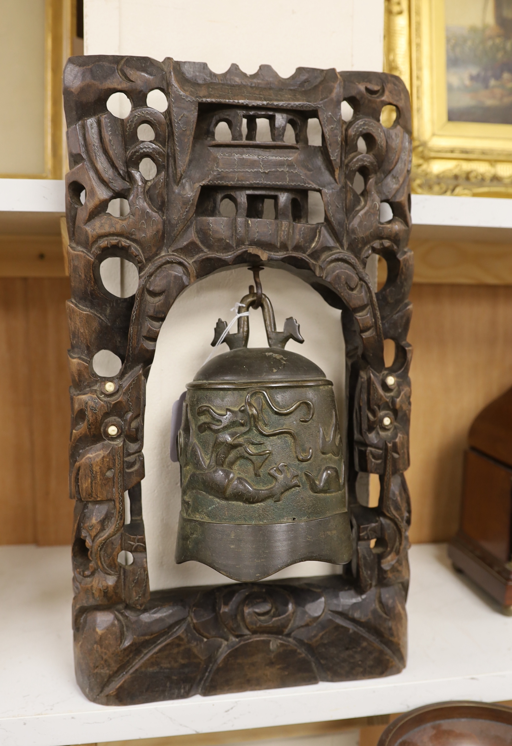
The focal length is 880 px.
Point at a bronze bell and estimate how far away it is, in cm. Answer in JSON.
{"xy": [261, 458], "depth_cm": 67.2}
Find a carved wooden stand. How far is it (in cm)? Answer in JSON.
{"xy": [167, 266], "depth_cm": 68.2}
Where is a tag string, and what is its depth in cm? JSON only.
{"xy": [228, 327], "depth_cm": 71.5}
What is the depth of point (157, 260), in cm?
68.1
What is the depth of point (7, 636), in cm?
80.2
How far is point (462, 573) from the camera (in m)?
0.97
